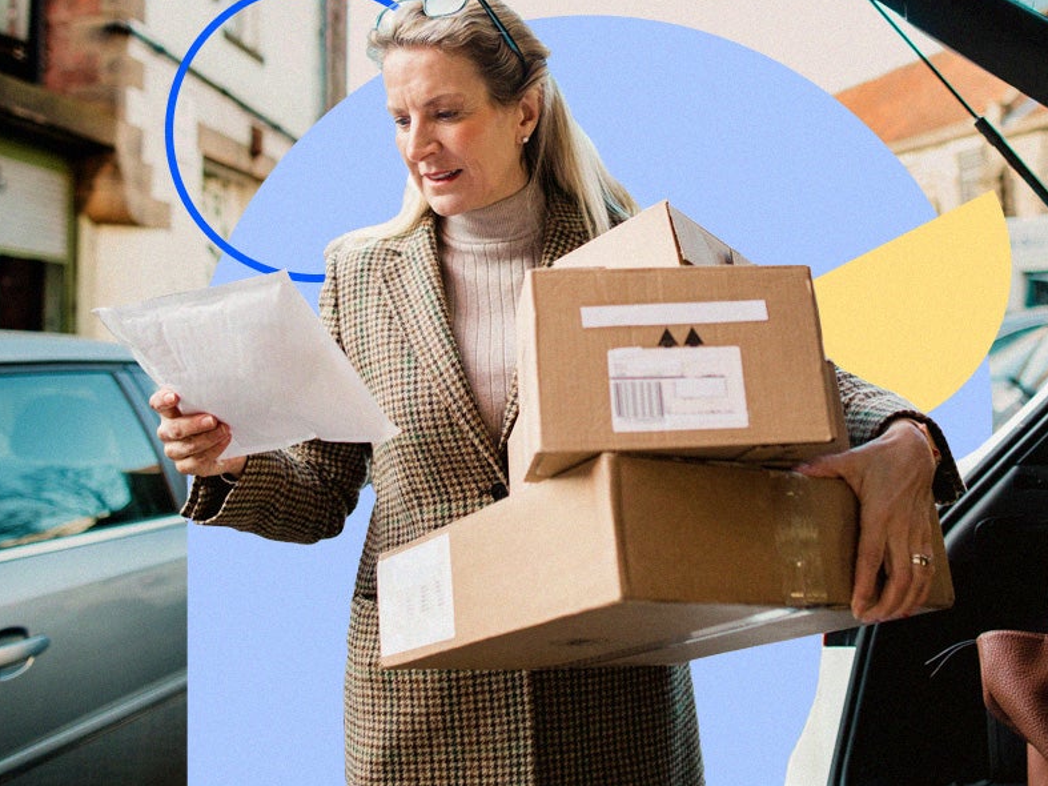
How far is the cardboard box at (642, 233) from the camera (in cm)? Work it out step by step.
Edge pixels: (553, 265), (748, 260)
Real size ≈ 20.9 cm
Apparent size = √((748 − 553)² + (265 − 260)²) = 195 px
Focal length ≈ 1110 px
Distance from the camera = focal length × real size / apparent size = 1110 × 20.9 / 195 = 119.0 cm
